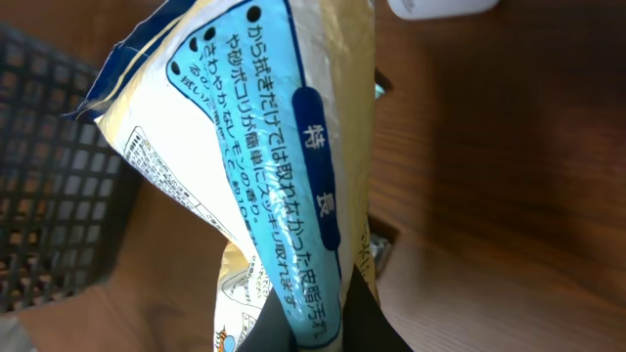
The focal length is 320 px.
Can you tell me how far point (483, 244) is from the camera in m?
0.238

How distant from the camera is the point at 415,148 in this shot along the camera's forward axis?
27.8 cm

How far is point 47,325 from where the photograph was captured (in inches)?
24.24

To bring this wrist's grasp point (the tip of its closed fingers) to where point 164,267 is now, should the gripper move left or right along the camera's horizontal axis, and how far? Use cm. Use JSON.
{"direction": "left", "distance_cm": 20.3}

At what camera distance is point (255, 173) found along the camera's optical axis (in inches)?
2.38

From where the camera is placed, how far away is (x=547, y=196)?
22.1 centimetres

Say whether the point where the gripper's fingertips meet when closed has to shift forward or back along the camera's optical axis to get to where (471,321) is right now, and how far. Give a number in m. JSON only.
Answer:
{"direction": "forward", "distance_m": 0.139}

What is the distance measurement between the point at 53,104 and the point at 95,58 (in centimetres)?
39.4

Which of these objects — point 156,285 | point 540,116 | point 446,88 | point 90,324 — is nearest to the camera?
point 540,116

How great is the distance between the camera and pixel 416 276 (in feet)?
0.855

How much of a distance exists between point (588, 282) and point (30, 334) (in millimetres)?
915

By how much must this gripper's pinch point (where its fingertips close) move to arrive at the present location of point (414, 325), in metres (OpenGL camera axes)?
(0.084, -0.087, -0.160)

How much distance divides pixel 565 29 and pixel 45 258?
2.019ft

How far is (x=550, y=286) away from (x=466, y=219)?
67mm

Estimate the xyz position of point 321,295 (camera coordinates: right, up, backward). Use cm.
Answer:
(0.2, -2.4, -6.2)

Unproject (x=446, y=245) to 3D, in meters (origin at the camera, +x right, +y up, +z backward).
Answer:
(0.108, -0.057, -0.251)

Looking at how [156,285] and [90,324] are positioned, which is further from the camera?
[90,324]

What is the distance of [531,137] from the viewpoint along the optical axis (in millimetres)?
232

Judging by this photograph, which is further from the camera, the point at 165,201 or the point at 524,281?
the point at 165,201

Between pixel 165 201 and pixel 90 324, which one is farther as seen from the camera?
pixel 90 324

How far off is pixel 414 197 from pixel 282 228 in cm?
23.1

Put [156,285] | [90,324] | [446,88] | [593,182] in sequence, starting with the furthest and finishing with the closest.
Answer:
[90,324] → [156,285] → [446,88] → [593,182]

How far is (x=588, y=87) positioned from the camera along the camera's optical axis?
21.8cm

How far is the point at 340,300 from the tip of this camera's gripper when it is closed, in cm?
3.1

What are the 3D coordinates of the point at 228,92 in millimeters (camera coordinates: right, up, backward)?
(-16, 16, -61)

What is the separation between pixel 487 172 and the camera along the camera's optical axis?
0.243 m

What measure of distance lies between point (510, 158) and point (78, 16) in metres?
0.981
